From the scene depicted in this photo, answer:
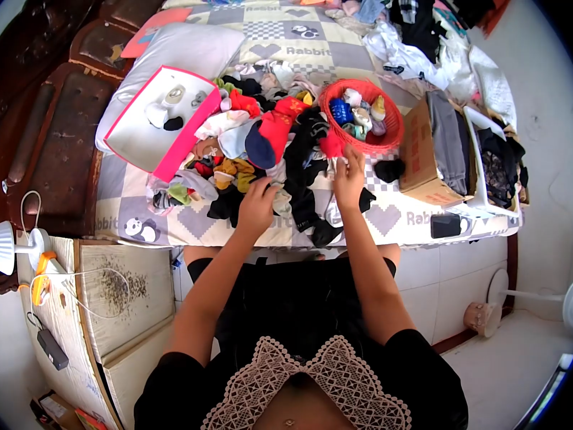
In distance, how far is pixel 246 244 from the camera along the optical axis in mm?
462

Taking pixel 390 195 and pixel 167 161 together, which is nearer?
pixel 167 161

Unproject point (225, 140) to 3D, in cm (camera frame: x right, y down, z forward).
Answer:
(-16.1, -20.0, 55.6)

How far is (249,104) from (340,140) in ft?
0.923

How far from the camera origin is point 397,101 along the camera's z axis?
0.718 m

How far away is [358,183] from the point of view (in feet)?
1.446

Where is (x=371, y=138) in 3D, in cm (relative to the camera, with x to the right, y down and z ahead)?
(29.6, -26.1, 69.2)

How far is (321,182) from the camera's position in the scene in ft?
2.117

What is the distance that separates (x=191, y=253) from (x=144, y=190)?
259mm

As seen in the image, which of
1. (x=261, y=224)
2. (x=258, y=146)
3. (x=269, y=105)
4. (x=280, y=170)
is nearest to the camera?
(x=261, y=224)

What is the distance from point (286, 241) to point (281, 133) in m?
0.301

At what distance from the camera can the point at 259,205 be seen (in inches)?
18.78

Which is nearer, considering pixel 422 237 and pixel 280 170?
pixel 280 170

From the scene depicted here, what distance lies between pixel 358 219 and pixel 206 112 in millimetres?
480

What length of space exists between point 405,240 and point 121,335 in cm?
98.5

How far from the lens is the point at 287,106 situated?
0.593 m

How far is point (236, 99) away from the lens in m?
0.588

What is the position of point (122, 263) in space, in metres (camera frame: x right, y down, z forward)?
(-0.530, 0.163, 0.560)

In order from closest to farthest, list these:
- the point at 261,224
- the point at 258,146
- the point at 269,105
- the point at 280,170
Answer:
the point at 261,224
the point at 258,146
the point at 280,170
the point at 269,105

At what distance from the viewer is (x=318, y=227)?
0.628 metres

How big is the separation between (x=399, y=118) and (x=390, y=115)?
4.6 centimetres

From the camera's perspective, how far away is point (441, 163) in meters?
0.478

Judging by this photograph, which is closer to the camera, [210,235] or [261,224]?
[261,224]
